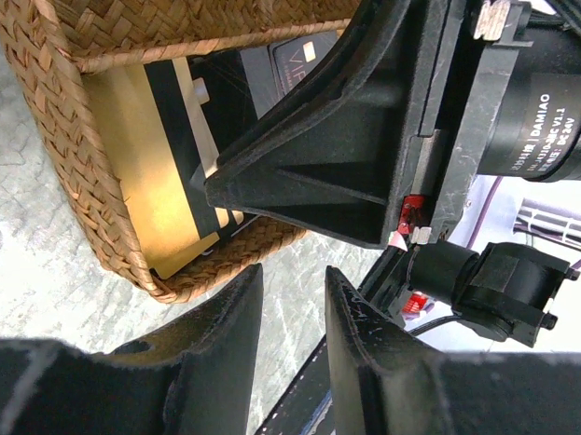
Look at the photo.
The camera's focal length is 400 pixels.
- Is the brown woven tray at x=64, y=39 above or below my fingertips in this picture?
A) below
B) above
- B)
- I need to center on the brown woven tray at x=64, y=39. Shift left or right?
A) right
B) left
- B)
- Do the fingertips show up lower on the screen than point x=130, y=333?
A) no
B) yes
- A)
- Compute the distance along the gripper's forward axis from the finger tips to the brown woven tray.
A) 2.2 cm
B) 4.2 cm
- B)
